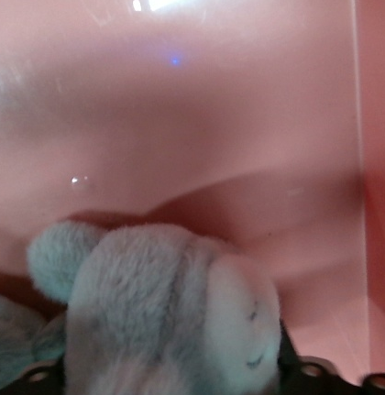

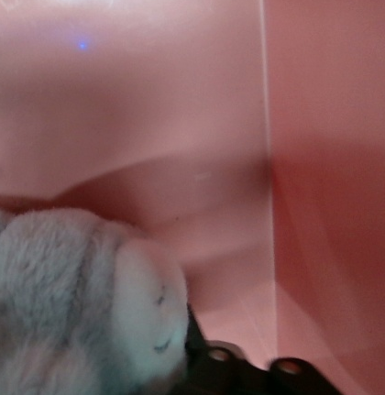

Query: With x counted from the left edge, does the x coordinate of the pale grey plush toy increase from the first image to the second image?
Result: no
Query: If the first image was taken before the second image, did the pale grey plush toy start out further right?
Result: yes
